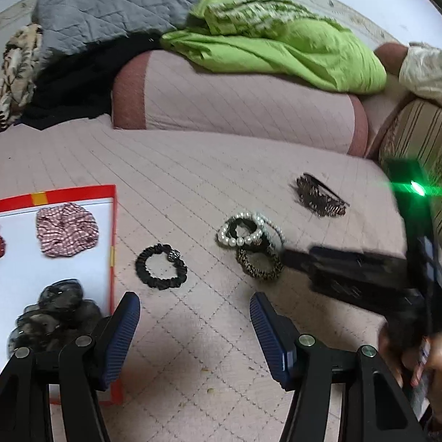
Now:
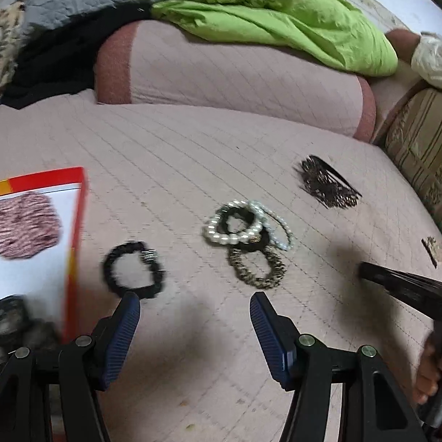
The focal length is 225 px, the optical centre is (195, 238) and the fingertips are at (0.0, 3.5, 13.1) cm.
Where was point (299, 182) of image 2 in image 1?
[294, 197]
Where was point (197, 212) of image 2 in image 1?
[210, 222]
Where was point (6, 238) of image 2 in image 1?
[52, 239]
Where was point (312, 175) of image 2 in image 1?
[305, 190]
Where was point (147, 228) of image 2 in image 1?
[169, 234]
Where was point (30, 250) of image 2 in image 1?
[73, 249]
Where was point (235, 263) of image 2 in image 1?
[242, 261]
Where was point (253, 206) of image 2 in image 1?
[255, 217]
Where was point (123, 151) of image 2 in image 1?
[144, 172]
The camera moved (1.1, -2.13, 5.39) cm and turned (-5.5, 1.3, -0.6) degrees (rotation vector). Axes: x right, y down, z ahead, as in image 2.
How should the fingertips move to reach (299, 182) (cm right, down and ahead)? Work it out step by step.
In image 1: (294, 197)
Lens distortion: too large to triangulate
Depth ≈ 30.2 cm
Right of the camera ≈ 15.4 cm
Down from the camera ≈ -8.4 cm
From the fingertips = (right, down, depth) - fingertips = (15.4, -8.4, 30.2) - (0.0, 3.5, 13.1) = (15.4, -11.9, 17.1) cm
Between the fingers? no
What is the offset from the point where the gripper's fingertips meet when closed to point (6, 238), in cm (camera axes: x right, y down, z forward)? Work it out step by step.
In image 1: (52, 239)
Lens distortion: too large to triangulate
Depth ≈ 15.1 cm
Right of the camera ≈ -17.4 cm
Down from the camera ≈ 0.0 cm
From the fingertips = (right, down, depth) - fingertips = (-17.4, 0.0, 15.1) - (0.0, 3.5, 13.1) = (-17.4, -3.5, 2.0) cm
Between the fingers? no
